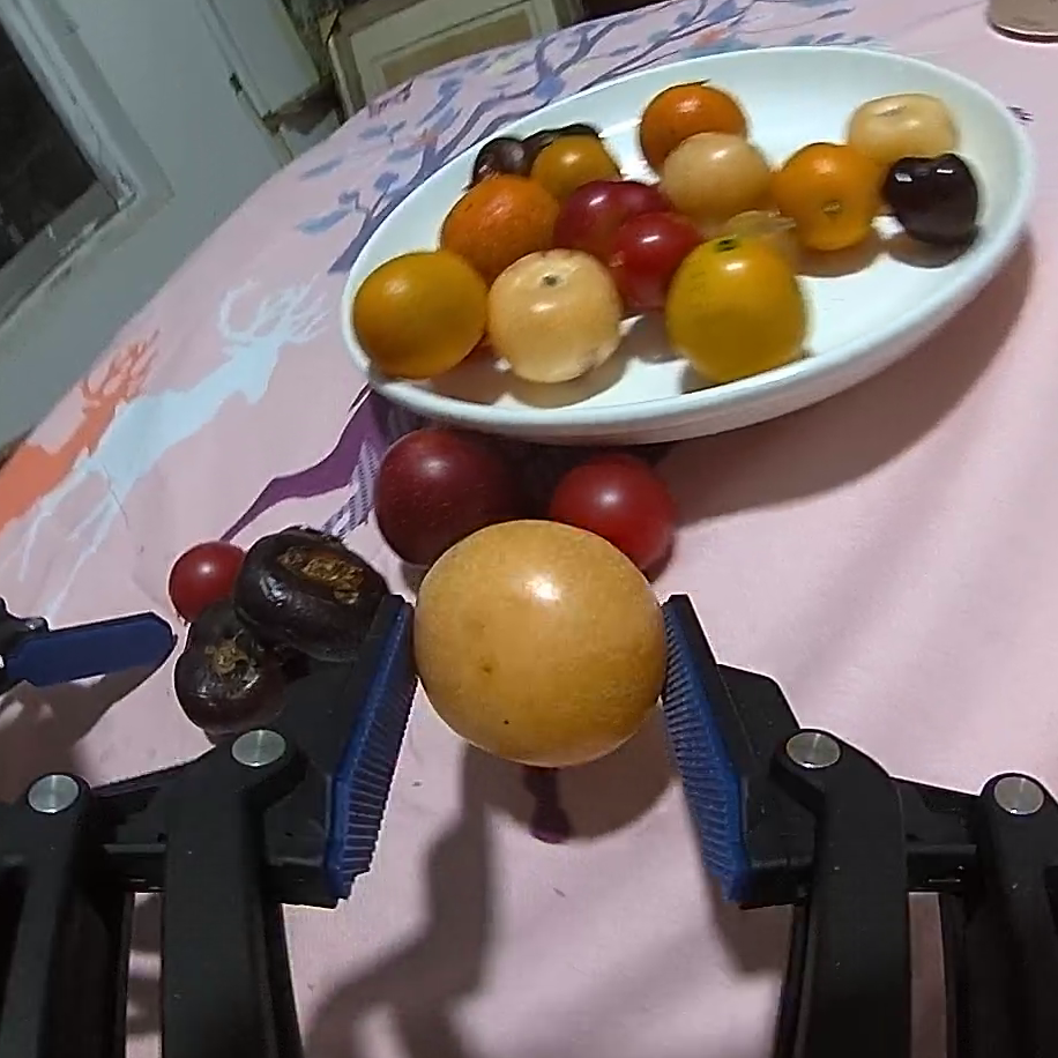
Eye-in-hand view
[request] Reading the image line by line, starting at the top like a page of text, which of the tan round fruit at (557, 307) or the yellow-orange round fruit at (537, 630) comes later?
[reply] the yellow-orange round fruit
[request] Rebuilding this photo as paper cutout layers, should the tan round fruit at (557, 307) be placed behind the yellow-orange round fruit at (537, 630)?
[reply] yes
